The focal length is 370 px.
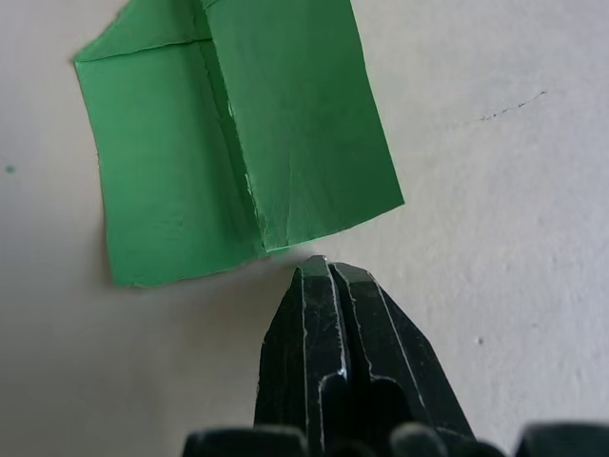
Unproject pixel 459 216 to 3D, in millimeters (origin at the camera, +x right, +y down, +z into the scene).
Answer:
(47, -3, 112)

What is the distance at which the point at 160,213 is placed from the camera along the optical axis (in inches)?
4.15

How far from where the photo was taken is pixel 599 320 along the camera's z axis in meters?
0.106

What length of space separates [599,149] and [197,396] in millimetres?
146

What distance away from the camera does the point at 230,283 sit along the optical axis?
0.099 metres

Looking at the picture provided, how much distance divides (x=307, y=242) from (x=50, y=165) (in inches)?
2.97

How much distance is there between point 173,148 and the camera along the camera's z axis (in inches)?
4.35

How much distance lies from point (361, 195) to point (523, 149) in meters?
0.059

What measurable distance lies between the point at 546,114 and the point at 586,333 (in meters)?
0.072

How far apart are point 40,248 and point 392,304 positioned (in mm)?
91

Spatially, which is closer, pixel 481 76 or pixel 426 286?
pixel 426 286

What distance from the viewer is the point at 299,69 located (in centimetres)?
11.2

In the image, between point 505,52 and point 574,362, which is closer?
point 574,362

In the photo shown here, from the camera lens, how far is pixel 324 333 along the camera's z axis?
2.56 inches

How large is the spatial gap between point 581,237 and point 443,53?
2.95 inches

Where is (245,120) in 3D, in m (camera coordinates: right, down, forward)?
(-0.018, -0.032, 0.113)

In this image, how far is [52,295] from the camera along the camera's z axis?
94 mm

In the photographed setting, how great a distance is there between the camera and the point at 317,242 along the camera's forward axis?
0.104 m

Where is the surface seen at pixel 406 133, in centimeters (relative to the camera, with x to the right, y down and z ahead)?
(3.2, -2.9, 11.7)

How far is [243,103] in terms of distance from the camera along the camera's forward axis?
11.4 cm

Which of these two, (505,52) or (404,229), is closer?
(404,229)
